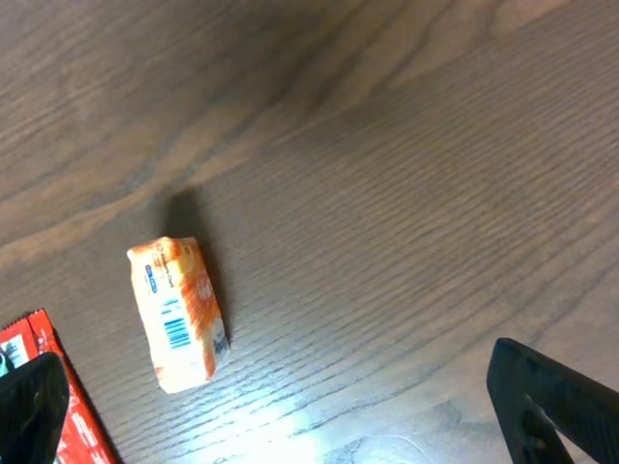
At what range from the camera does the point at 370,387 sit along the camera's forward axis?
0.827 feet

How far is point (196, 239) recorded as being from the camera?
25.2cm

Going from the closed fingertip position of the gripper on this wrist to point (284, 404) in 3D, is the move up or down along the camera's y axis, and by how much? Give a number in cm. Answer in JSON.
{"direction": "down", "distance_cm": 6.9}

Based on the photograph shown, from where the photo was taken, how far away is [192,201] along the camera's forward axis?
0.25 m

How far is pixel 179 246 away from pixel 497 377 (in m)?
0.16

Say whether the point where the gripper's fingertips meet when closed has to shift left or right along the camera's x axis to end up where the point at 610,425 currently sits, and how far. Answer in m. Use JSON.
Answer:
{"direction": "right", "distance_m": 0.055}

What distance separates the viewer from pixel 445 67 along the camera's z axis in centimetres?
25.5

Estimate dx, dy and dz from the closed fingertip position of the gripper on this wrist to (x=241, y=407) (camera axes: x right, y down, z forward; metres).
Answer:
(-0.032, 0.072, 0.156)

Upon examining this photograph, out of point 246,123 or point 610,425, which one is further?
point 246,123

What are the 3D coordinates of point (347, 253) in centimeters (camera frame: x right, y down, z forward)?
(2.2, 1.3, 25.3)

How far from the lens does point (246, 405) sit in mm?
251

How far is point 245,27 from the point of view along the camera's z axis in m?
0.25

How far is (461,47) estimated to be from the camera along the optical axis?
0.26 metres

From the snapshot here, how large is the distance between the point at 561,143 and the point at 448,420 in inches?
6.85

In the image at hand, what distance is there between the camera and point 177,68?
253 millimetres

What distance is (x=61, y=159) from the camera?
0.25 meters

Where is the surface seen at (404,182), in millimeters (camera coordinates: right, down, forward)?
(55, -29, 254)

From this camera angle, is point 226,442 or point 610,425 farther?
point 226,442

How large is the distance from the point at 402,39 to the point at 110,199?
20.4 centimetres

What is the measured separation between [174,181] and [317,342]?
13.1cm

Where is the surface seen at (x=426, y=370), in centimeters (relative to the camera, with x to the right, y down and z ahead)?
(6.8, 8.1, 25.3)

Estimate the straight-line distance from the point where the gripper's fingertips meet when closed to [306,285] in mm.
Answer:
158

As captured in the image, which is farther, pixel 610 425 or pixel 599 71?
pixel 599 71

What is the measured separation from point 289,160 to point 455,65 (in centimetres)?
11.3

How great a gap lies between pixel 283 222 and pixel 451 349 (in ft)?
0.41
